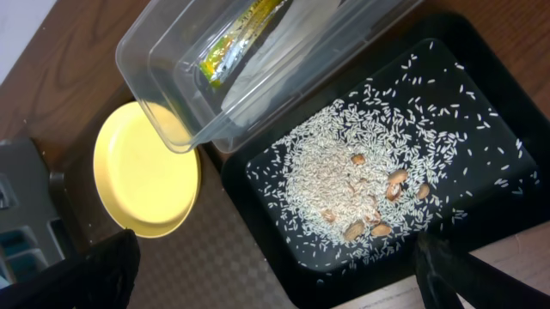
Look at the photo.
The distance from the camera to pixel (107,91) comes out to 419 mm.
Judging by eye, pixel (138,121) is 393 mm from the camera.
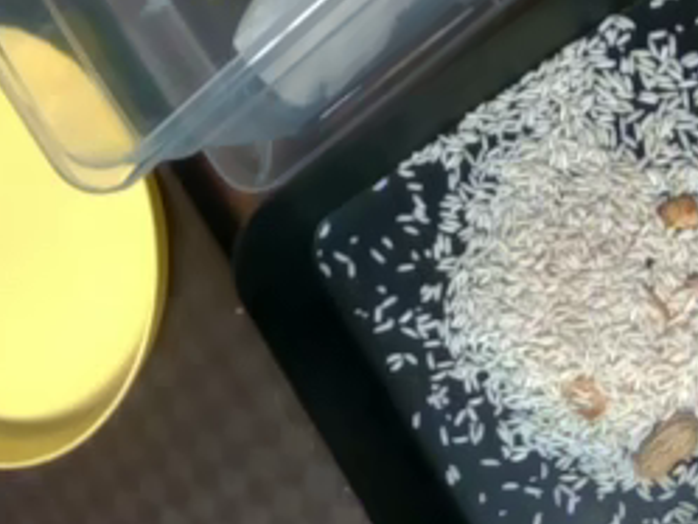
The distance from the camera to pixel (461,278) comes out to 320 mm.
Judging by eye, pixel (545,360) is 310 mm from the camera.
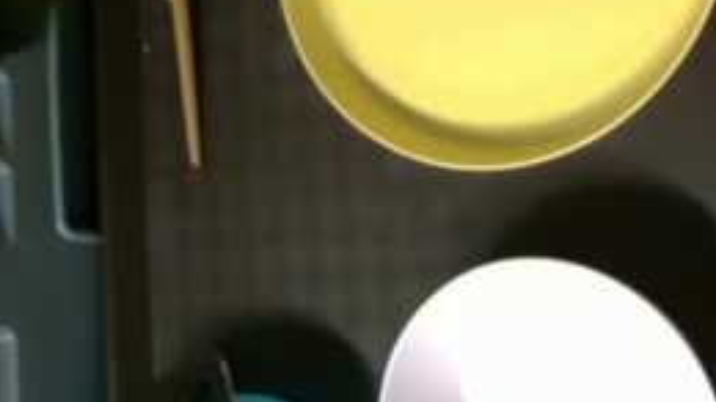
The distance from the camera to pixel (491,174) comes out to 347 mm.
Judging by eye, pixel (637,364) is 309 mm from the camera.
